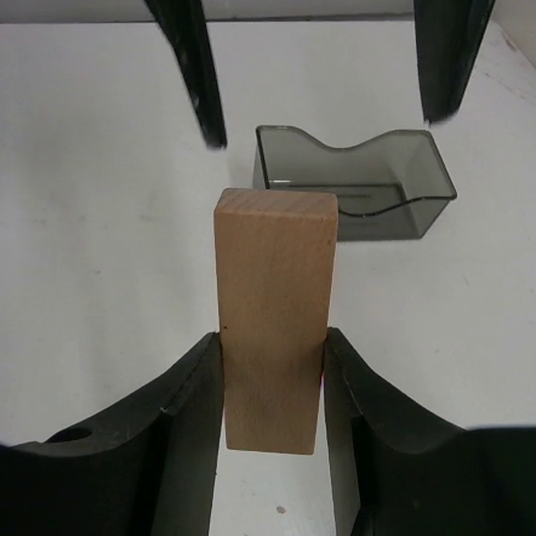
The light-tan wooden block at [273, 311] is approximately 3.0 centimetres in width.
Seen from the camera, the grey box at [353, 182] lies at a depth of 46.7 centimetres.
